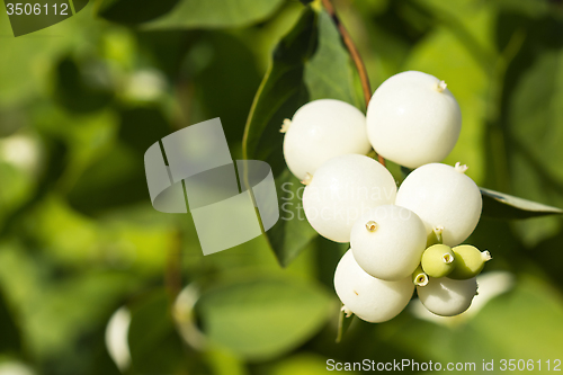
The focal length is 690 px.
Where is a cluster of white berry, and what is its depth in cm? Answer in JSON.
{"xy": [383, 208], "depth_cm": 8.3}
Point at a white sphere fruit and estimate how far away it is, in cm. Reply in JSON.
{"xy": [413, 119], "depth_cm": 9.1}
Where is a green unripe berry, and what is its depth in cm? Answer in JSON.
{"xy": [468, 261], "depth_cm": 8.5}
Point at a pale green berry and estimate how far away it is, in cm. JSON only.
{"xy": [447, 295], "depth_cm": 8.8}
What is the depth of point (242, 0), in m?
0.132
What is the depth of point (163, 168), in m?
0.132
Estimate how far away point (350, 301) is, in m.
0.090
